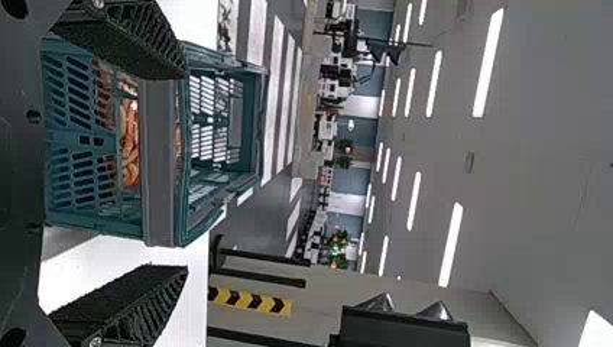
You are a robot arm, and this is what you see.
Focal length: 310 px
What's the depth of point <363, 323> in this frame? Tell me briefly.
The depth is 1.79 m.
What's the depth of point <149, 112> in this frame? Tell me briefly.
The depth is 0.28 m.
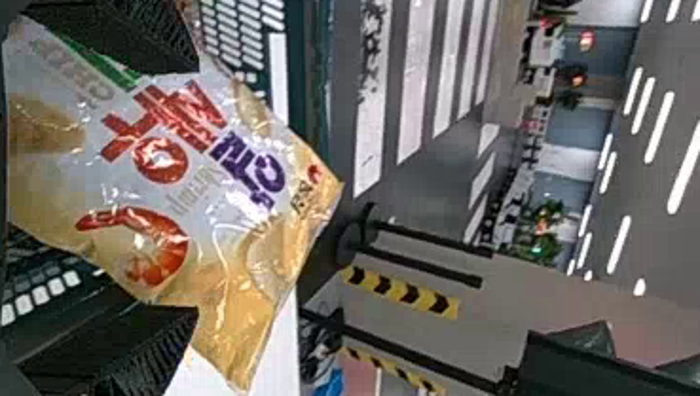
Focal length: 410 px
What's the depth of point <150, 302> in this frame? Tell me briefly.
The depth is 0.22 m.
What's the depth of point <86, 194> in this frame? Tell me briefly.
The depth is 0.20 m.
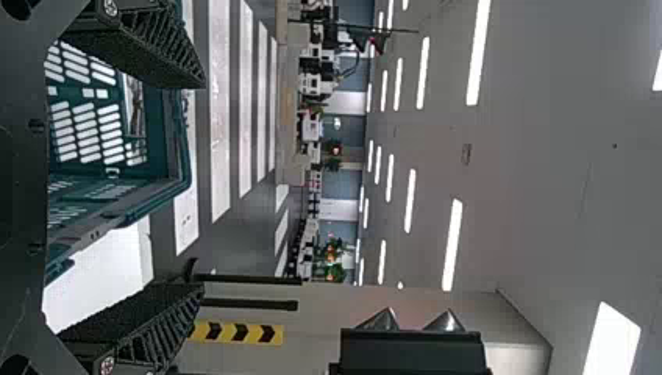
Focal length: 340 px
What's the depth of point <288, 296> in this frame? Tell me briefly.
The depth is 2.93 m.
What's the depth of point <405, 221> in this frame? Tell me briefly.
The depth is 6.79 m.
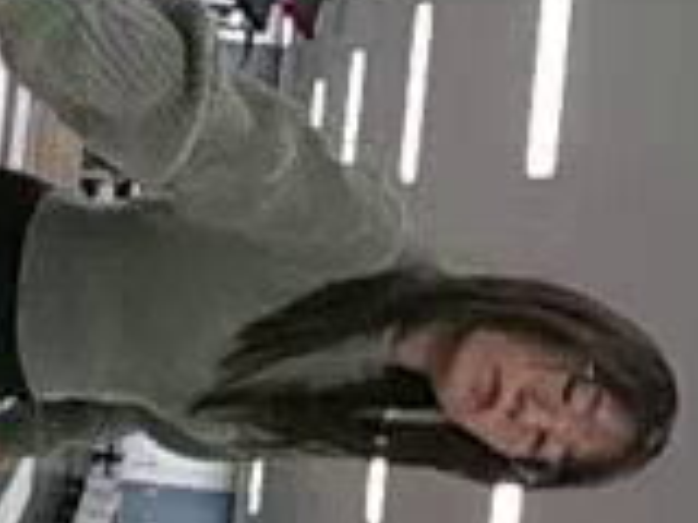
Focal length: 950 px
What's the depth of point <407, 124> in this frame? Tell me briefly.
The depth is 6.89 m.
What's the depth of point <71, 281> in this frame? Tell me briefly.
The depth is 0.98 m.
